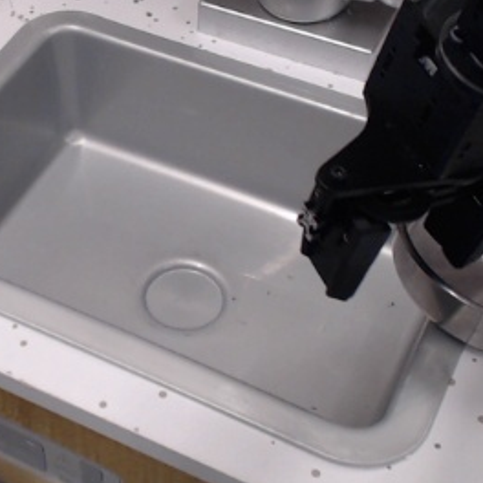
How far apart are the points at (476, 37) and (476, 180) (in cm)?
5.7
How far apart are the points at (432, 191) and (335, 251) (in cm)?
4.1
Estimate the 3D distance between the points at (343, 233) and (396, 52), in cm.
6.3
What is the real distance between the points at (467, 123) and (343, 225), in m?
0.054
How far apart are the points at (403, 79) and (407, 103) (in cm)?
0.8
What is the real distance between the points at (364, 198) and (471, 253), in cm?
7.6
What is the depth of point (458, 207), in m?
0.422
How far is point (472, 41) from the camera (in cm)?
33.6
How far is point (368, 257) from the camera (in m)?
0.380
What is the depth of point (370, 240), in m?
0.371
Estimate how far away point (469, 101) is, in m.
0.339
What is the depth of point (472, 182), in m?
0.369
